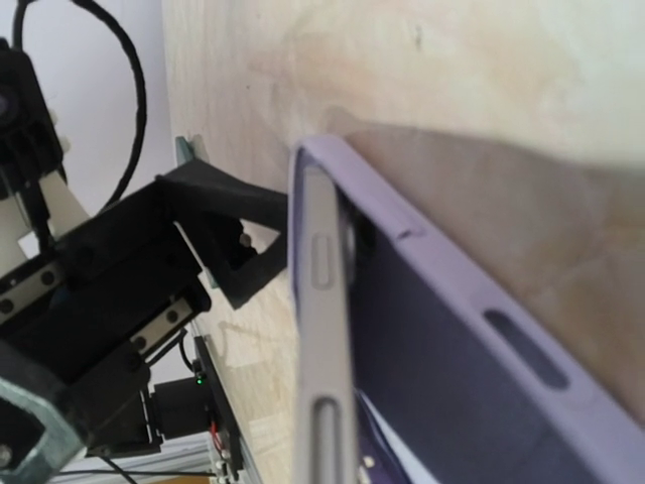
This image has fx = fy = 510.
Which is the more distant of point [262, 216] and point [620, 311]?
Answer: Point [262, 216] is more distant.
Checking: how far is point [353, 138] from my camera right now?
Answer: 0.140 metres or so.
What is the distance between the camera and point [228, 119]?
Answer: Looks like 0.291 metres.
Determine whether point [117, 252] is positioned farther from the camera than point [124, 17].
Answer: no
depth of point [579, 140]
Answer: Close to 0.068 metres.
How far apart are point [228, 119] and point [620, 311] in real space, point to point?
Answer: About 0.257 metres apart.
